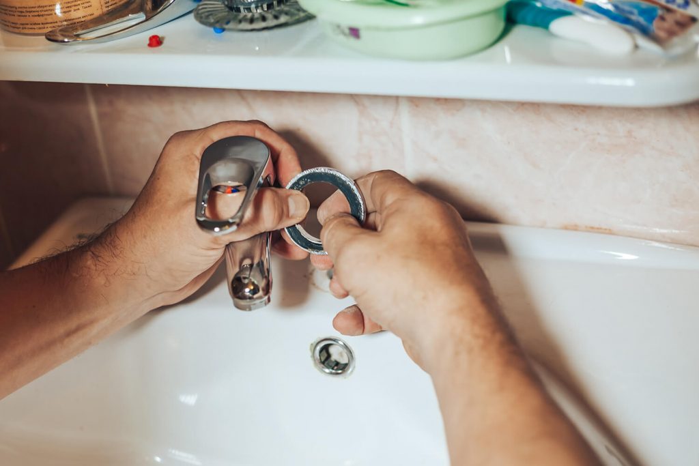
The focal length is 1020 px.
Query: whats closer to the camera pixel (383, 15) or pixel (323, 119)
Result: pixel (383, 15)
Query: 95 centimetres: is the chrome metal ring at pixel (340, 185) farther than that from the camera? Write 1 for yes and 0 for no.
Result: 0
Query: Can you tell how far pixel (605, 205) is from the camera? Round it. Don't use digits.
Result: seventy centimetres
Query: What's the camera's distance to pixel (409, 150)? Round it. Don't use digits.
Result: seventy-three centimetres
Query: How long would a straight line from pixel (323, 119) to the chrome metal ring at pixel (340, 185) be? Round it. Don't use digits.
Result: eleven centimetres
